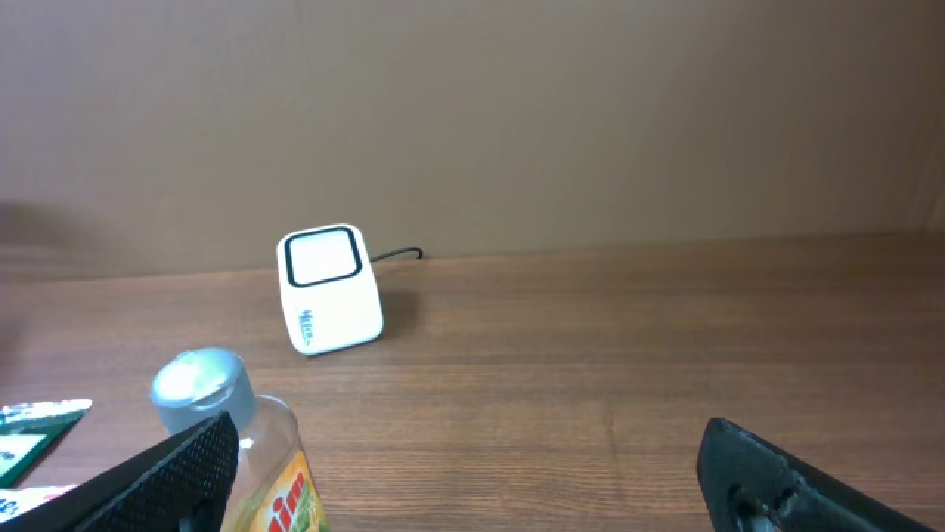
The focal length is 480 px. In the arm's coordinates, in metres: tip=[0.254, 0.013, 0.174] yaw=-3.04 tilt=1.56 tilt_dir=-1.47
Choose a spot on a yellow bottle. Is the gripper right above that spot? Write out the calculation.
Yellow bottle: pixel (201, 386)
Going straight down, the gripper lands: below the image
Gap right in the image ≈ -0.096 m
Gap up in the image ≈ 0.062 m
Image right, in the arm's axes = (cos(yaw), sin(yaw)) = (cos(-3.04), sin(-3.04)) = (-0.995, -0.101)
Image up, in the arm's axes = (-sin(yaw), cos(yaw)) = (0.101, -0.995)
Move = gap right * image right + gap up * image up = -0.096 * (-0.995, -0.101) + 0.062 * (0.101, -0.995) = (0.102, -0.052) m
Goal = tip + move = (0.254, 0.013) + (0.102, -0.052) = (0.356, -0.039) m
Length of the move = sqrt(0.102^2 + (-0.052)^2) = 0.114 m
Lined up (within 0.02 m)? 0.114 >= 0.02, so no
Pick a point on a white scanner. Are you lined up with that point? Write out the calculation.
White scanner: pixel (330, 294)
Going straight down, the gripper lands: below the image
Gap right in the image ≈ -0.142 m
Gap up in the image ≈ 0.324 m
Image right, in the arm's axes = (cos(yaw), sin(yaw)) = (cos(-3.04), sin(-3.04)) = (-0.995, -0.101)
Image up, in the arm's axes = (-sin(yaw), cos(yaw)) = (0.101, -0.995)
Move = gap right * image right + gap up * image up = -0.142 * (-0.995, -0.101) + 0.324 * (0.101, -0.995) = (0.174, -0.308) m
Goal = tip + move = (0.254, 0.013) + (0.174, -0.308) = (0.428, -0.295) m
Length of the move = sqrt(0.174^2 + (-0.308)^2) = 0.354 m
Lined up (within 0.02 m)? 0.354 >= 0.02, so no
